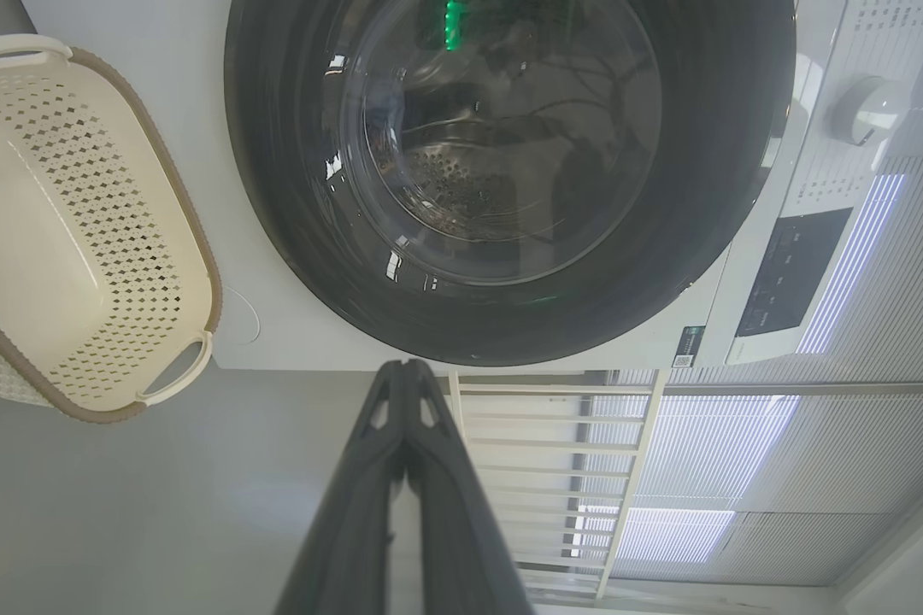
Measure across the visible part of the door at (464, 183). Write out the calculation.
Actual size ≈ 45.7 cm
Edge pixels: (243, 183), (759, 183)
Size in pixels = 759 - 243 = 516 px
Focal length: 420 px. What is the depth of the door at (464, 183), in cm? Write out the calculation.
Depth = focal length · actual size / size in pixels = 420 · 45.7 / 516 = 37.2 cm
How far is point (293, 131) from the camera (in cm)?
37.8
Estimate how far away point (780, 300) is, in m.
0.448
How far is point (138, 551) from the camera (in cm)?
49.9
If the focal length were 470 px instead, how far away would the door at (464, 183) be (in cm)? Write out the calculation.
Depth = focal length · actual size / size in pixels = 470 · 45.7 / 516 = 41.6 cm
